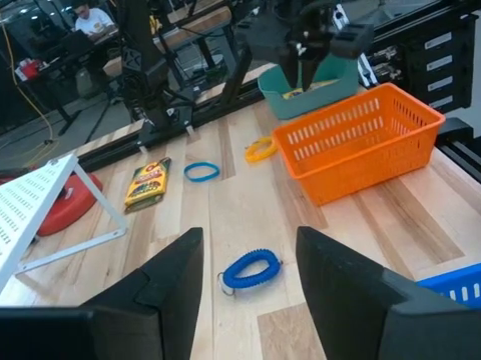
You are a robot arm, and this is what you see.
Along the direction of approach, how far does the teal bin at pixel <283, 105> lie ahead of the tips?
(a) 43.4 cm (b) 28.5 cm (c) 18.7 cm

a

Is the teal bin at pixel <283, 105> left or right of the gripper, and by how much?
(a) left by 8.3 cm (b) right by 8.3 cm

b

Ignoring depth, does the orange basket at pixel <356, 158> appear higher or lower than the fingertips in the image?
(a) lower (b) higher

b

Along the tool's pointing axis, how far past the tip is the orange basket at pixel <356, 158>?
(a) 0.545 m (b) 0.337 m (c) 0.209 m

c

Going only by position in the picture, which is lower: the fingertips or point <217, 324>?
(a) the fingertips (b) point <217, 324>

b

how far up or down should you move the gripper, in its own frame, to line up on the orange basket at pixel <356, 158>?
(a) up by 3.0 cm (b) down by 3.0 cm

b

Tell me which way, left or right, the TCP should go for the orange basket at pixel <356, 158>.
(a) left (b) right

b

